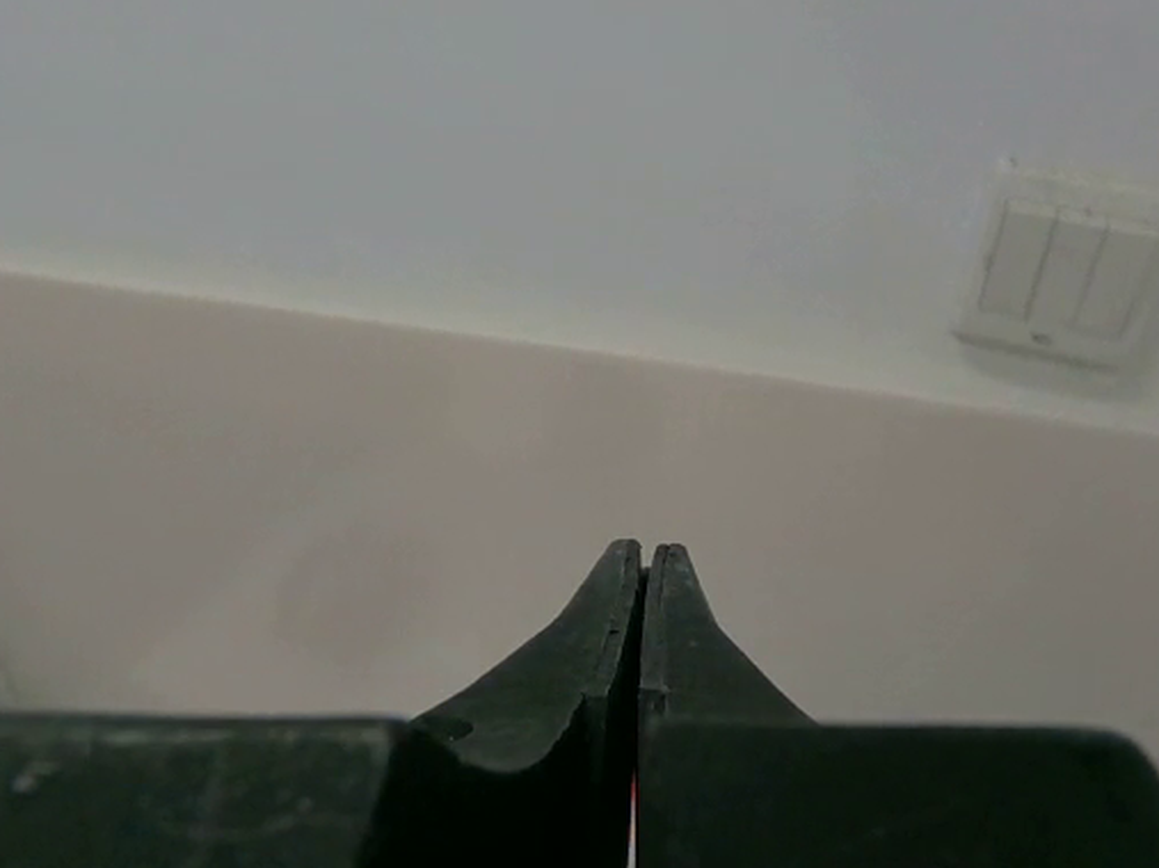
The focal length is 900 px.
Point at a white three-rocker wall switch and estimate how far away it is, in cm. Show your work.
Pixel: (1077, 254)
Endpoints: (1055, 357), (1090, 180)
Apparent span = sqrt((1090 - 1055)**2 + (357 - 180)**2) = 180 px
True span ~ 8.7 cm
Depth = focal length * true span / apparent span = 900 * 8.7 / 180 = 43.5 cm
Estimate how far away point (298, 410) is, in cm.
60.2
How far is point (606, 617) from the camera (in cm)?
10.6
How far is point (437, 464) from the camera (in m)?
0.584
